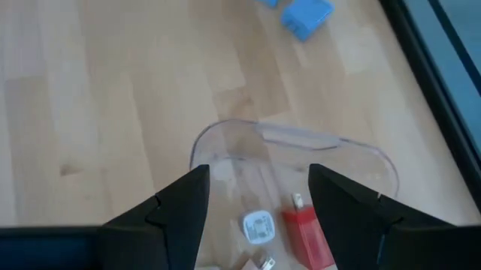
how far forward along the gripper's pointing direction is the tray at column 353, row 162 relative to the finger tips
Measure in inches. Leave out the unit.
7.1

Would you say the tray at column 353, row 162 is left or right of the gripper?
right

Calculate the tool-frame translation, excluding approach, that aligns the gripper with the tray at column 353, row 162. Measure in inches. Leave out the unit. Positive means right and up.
5.2, -3.4

